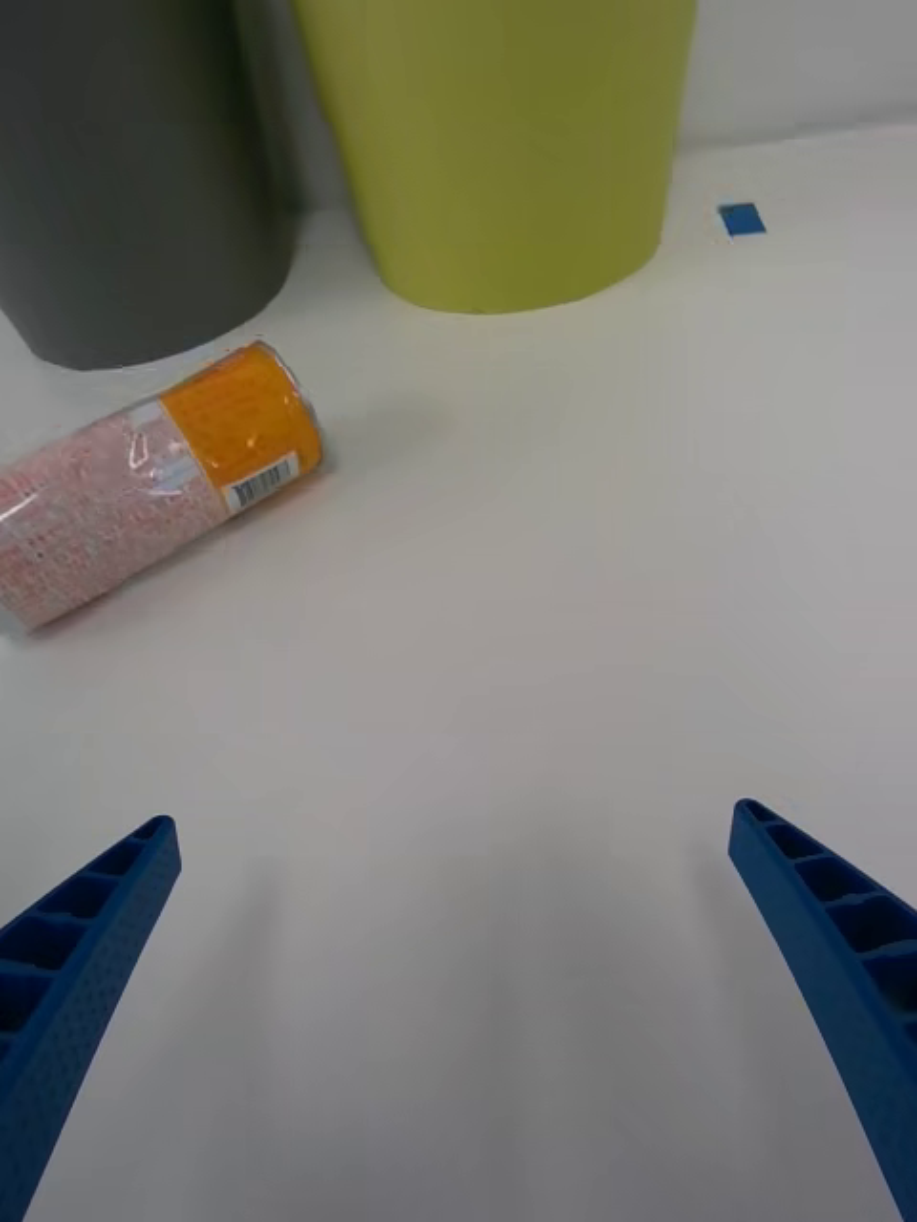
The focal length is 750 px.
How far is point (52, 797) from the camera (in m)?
0.22
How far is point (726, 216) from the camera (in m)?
0.40
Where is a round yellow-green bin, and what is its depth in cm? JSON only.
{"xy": [463, 155], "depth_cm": 31.2}
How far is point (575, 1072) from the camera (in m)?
0.16
